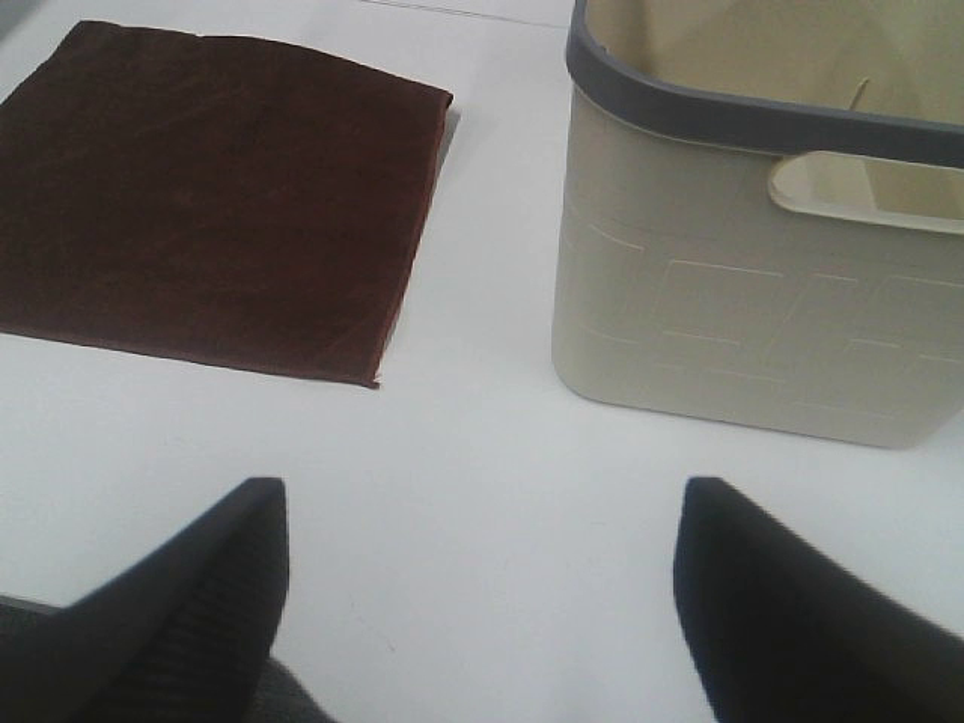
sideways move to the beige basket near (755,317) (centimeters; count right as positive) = 12.6
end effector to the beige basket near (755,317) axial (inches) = 8.4
